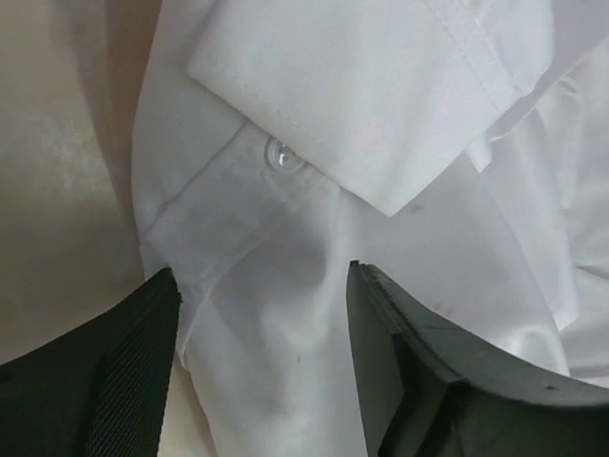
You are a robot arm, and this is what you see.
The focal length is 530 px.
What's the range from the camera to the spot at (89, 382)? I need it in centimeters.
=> 7.1 centimeters
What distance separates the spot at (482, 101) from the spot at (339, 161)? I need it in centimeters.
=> 4.1 centimeters
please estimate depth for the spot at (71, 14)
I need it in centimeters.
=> 12.0 centimeters
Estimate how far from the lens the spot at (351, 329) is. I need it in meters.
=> 0.143 meters
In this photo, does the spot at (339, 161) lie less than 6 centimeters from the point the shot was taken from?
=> nope
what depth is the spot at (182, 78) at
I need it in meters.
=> 0.115 meters
